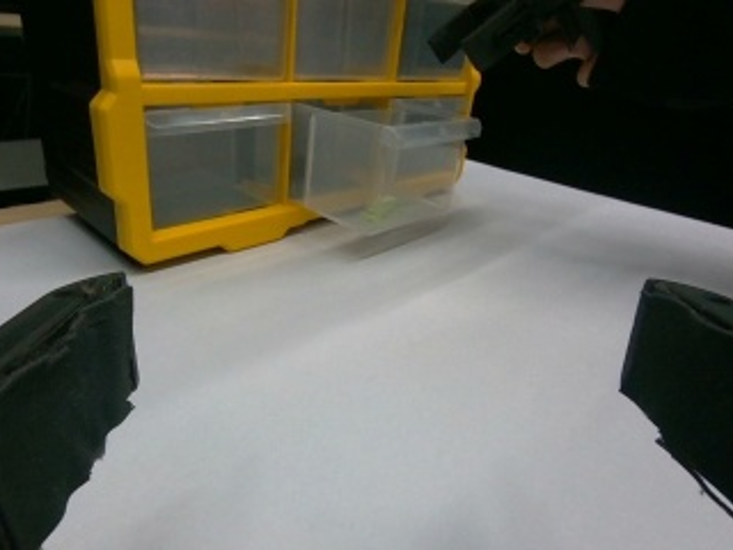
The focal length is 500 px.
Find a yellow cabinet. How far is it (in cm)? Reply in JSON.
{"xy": [191, 147], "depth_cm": 33.7}
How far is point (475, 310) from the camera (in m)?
0.331
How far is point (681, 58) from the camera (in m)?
0.347
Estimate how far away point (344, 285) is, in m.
0.349
